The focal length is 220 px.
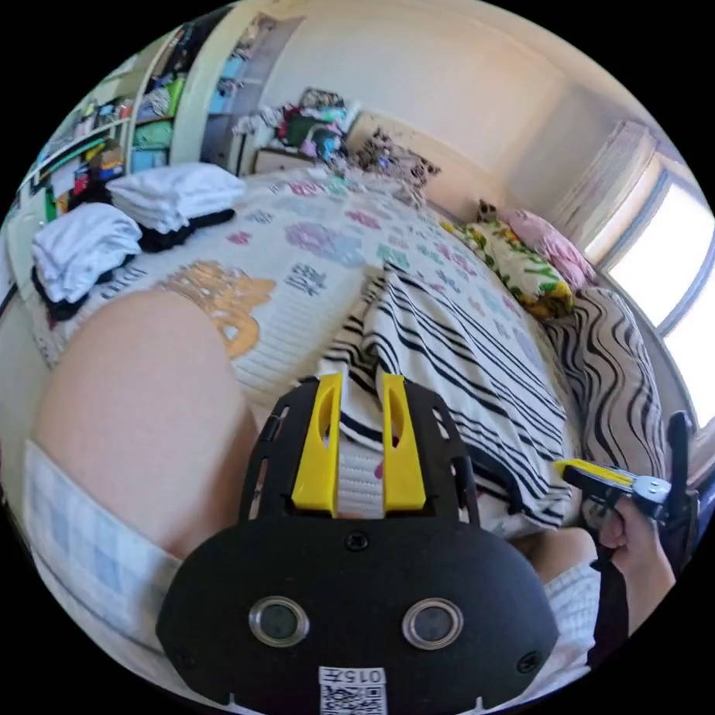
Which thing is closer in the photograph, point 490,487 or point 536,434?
point 490,487

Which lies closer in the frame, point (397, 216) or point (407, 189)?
point (397, 216)

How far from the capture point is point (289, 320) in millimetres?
346

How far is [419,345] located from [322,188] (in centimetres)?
102.2

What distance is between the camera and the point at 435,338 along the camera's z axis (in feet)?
1.40

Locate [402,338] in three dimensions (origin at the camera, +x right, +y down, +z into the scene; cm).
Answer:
(7.8, -3.4, 37.4)

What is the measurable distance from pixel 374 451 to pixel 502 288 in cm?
126.8

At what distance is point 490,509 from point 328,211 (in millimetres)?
990

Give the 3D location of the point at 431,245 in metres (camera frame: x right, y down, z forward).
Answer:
(0.343, -0.527, 0.912)

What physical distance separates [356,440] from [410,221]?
121.8 cm

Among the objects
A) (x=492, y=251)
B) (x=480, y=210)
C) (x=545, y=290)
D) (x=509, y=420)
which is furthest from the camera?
(x=480, y=210)

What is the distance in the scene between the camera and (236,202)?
0.53 meters

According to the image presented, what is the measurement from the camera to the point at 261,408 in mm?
259

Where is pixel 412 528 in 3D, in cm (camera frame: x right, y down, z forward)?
(1.4, 4.5, 4.5)

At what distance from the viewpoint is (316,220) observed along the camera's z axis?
2.026ft

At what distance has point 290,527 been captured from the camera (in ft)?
0.15

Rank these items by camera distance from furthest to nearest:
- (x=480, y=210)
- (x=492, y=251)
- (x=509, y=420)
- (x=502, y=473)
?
(x=480, y=210)
(x=492, y=251)
(x=509, y=420)
(x=502, y=473)

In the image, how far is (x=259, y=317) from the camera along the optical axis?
0.33 meters

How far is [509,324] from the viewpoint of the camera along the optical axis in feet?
2.46

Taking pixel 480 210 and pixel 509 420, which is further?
pixel 480 210

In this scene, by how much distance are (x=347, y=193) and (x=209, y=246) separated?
3.171 ft

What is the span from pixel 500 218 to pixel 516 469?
2.11 meters

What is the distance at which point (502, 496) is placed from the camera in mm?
295
